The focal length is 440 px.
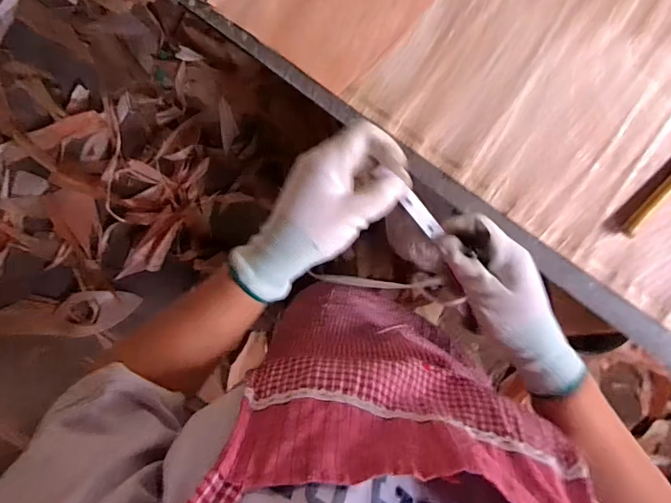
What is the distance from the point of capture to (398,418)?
0.992 ft

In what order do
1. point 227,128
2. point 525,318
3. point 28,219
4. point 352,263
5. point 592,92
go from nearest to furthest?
1. point 525,318
2. point 592,92
3. point 352,263
4. point 227,128
5. point 28,219

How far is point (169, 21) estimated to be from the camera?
1351 mm

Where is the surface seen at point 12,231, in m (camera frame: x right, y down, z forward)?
(-1.143, -0.071, 1.564)

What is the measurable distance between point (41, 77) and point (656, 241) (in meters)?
1.74

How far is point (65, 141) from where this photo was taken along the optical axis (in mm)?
1474

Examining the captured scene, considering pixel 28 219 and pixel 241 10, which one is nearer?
pixel 241 10

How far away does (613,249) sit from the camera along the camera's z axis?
54.4cm

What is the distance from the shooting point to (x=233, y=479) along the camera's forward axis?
0.785 feet

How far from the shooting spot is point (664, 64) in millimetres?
515

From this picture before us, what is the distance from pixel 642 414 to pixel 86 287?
1849mm

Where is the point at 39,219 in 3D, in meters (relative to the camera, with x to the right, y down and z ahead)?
(-1.063, -0.115, 1.586)

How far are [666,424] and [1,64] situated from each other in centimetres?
240.8

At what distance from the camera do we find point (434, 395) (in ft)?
1.13

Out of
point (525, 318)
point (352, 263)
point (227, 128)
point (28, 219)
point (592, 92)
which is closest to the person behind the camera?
point (525, 318)

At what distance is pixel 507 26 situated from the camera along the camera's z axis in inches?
20.63

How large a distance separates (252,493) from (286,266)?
152 mm

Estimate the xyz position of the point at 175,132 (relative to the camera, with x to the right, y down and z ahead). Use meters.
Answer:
(-0.515, -0.384, 1.406)

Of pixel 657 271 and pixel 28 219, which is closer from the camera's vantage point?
pixel 657 271

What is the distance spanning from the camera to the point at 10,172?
1490 millimetres

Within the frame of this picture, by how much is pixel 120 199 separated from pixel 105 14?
58.7 centimetres

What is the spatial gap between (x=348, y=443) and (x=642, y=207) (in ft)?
1.59

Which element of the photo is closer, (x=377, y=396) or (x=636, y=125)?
(x=377, y=396)
